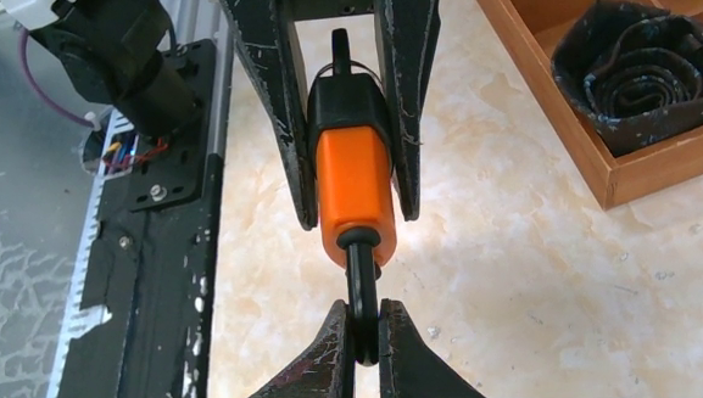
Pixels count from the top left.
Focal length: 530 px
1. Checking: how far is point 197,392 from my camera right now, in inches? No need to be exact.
15
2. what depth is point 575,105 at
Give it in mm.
310
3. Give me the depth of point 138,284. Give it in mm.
434
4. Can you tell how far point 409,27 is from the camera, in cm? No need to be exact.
14
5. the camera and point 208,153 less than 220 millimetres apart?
no
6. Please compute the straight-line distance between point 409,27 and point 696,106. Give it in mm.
227
